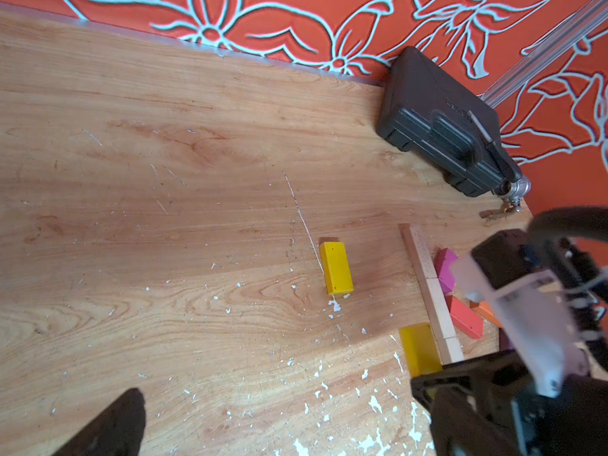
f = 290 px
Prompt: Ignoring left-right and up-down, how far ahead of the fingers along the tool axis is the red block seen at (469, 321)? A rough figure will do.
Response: Approx. 25cm.

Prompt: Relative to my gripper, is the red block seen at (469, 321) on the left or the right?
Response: Going by the photo, right.

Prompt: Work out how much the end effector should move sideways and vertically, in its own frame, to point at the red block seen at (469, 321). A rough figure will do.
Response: Move the gripper 26cm to the right and 19cm down.

